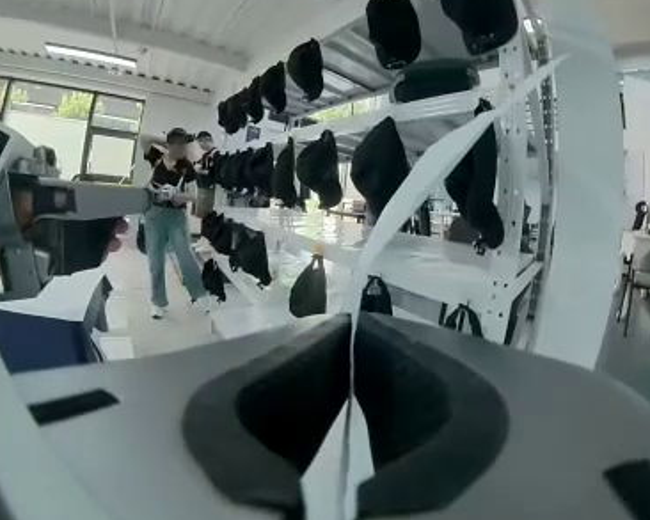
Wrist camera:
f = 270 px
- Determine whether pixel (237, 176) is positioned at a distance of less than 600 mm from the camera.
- no
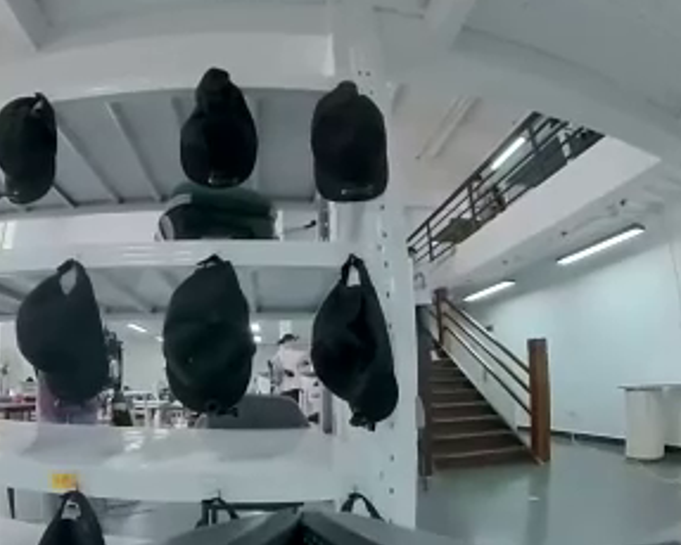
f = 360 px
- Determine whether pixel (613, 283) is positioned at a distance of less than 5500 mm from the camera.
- yes
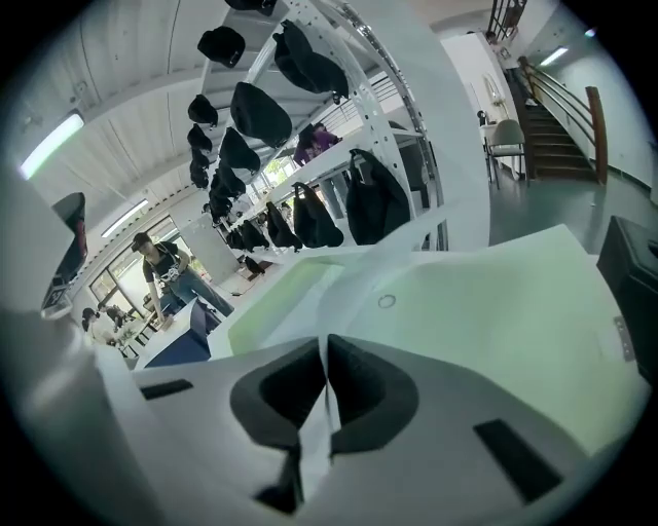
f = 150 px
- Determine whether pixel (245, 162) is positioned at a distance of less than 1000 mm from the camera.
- yes
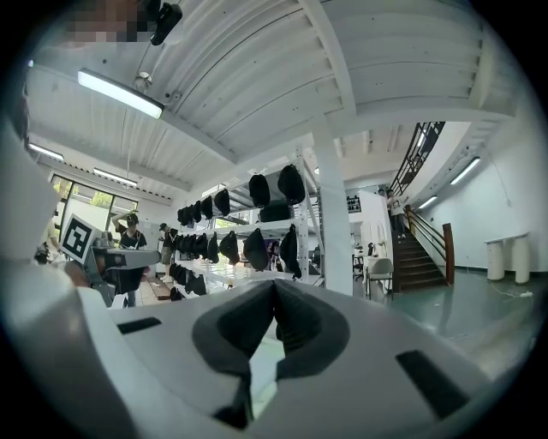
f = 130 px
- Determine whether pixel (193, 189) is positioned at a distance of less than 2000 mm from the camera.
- no
